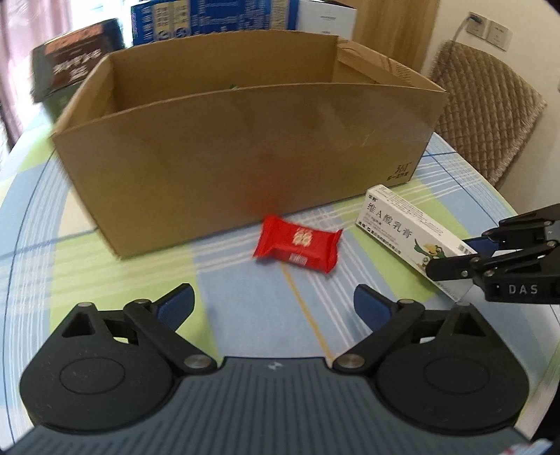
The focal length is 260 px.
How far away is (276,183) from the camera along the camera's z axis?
0.196 meters

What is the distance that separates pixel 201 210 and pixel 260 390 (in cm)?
15.3

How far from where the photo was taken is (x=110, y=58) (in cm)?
20.6

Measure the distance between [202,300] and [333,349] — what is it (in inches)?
3.81

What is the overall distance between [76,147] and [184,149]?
0.217 ft

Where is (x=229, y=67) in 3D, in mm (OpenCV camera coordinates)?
(-59, -197, 283)

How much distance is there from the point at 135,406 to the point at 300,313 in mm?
146

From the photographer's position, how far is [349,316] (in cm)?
17.7

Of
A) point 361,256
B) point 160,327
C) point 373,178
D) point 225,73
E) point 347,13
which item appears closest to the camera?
point 160,327

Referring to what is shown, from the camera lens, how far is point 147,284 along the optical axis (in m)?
0.176

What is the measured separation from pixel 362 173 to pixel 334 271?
0.092 meters

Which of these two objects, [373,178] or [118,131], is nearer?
[118,131]

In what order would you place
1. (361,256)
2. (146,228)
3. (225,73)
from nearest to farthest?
(146,228) < (361,256) < (225,73)

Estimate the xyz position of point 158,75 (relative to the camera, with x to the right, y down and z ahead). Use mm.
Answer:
(-142, -179, 253)

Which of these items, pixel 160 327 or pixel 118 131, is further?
pixel 118 131

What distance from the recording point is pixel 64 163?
4.32 inches

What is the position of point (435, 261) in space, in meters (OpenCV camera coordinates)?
(0.123, 0.028, 0.174)

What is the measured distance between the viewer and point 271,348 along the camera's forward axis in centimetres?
15.8

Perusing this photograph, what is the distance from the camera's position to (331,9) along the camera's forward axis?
1.074 feet

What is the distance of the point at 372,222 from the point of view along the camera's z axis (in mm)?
221

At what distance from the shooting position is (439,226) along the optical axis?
18.8 cm

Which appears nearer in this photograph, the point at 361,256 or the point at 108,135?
the point at 108,135

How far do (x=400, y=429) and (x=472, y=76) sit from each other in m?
0.886
